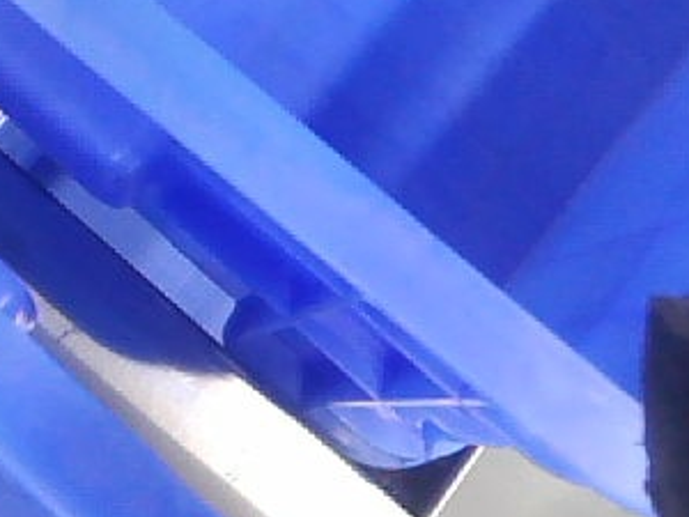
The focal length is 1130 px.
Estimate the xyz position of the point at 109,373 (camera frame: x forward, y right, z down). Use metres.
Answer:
(0.310, -0.064, 0.031)

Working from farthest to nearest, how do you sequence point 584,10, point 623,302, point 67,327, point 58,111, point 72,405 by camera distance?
point 584,10, point 67,327, point 623,302, point 58,111, point 72,405

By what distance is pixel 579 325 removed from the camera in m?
0.283

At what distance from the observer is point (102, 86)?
6.90 inches

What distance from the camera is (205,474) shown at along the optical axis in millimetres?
310

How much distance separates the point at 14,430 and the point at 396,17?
0.240 m

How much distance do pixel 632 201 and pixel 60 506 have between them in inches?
8.17

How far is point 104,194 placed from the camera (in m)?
0.202

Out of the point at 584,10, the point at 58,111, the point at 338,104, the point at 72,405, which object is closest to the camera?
the point at 72,405

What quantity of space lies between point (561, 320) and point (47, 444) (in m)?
0.168

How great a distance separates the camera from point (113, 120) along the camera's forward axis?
18.3cm

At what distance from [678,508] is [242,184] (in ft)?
0.274

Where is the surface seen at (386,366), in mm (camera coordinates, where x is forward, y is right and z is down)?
(224, 8, 21)

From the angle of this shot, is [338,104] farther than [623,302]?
Yes

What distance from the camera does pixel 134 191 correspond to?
200 mm

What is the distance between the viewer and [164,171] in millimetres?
191

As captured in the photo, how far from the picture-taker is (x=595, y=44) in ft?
1.252

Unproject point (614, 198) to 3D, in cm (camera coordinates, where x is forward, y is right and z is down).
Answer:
(33.8, 7.8, -1.8)

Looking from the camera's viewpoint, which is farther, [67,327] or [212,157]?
[67,327]

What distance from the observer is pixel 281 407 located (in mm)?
317

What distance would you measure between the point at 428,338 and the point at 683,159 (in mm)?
160

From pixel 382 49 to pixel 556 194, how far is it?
72mm

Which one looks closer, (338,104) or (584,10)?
(338,104)
